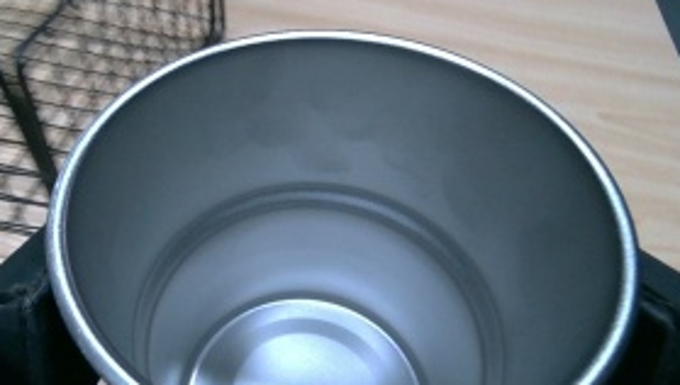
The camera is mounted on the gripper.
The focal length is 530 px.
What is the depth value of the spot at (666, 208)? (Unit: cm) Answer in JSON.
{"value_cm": 21.4}
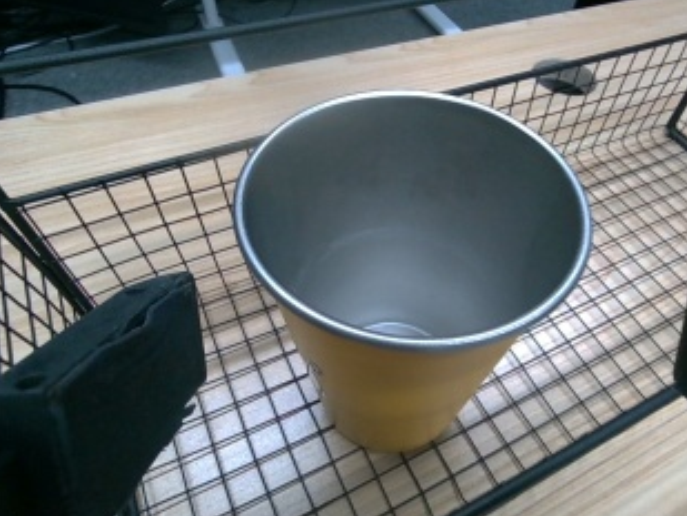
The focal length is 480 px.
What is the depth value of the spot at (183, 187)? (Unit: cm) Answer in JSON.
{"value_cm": 28.1}
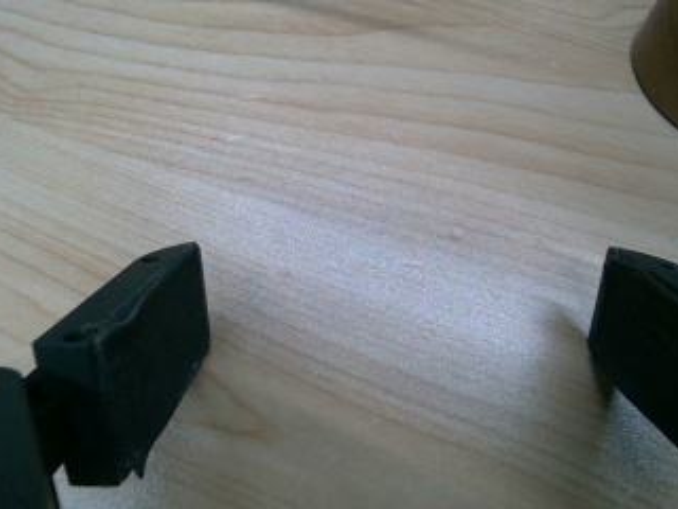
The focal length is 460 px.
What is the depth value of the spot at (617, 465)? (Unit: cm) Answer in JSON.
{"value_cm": 8.7}
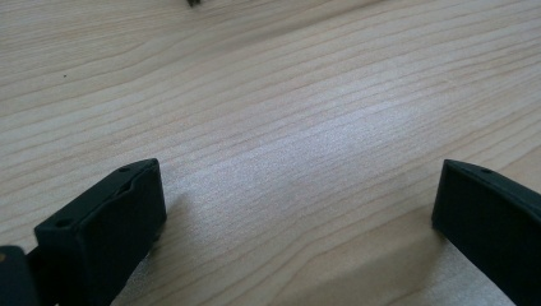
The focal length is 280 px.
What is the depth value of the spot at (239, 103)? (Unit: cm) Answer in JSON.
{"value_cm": 11.8}
